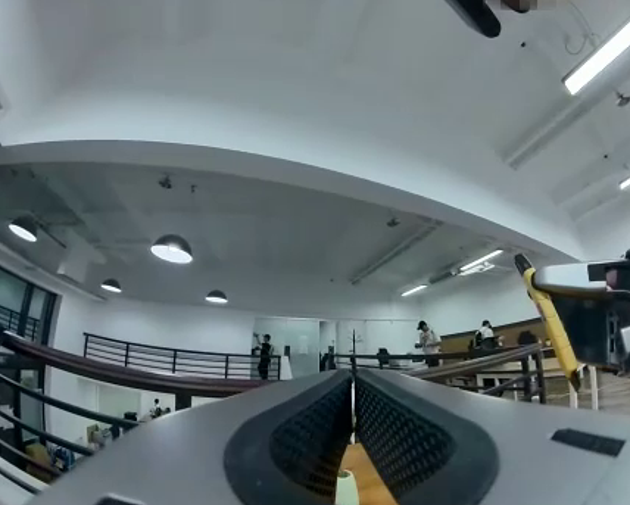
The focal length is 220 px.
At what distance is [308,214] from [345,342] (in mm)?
4176

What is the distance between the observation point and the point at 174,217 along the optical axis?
4.304m

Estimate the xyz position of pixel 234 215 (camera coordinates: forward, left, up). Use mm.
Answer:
(4299, 1566, 718)

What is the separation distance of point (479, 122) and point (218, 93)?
9.614ft

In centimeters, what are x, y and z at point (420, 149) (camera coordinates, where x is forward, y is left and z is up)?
(172.1, -89.4, 92.6)

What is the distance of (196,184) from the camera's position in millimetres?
3147

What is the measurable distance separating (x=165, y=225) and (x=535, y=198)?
268.10 inches

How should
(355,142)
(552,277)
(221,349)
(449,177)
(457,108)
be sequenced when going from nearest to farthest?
(552,277), (355,142), (449,177), (457,108), (221,349)

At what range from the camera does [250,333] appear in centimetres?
627.9

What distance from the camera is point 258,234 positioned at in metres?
4.882

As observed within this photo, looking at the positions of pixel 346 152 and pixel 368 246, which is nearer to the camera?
pixel 346 152

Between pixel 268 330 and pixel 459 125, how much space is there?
6.771m

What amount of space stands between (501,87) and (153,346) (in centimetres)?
887.0

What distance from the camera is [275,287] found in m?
6.609

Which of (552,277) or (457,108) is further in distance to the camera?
(457,108)

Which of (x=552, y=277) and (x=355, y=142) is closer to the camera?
(x=552, y=277)

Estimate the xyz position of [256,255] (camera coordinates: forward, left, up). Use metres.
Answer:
(5.723, 1.494, -0.069)

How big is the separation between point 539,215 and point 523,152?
2.998 ft

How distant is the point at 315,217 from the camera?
13.982 ft

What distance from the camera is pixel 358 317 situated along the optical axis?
6796 mm

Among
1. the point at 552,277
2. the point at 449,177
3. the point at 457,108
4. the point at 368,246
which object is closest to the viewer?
the point at 552,277

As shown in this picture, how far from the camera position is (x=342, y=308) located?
6806 mm

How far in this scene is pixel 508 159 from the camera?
230.7cm
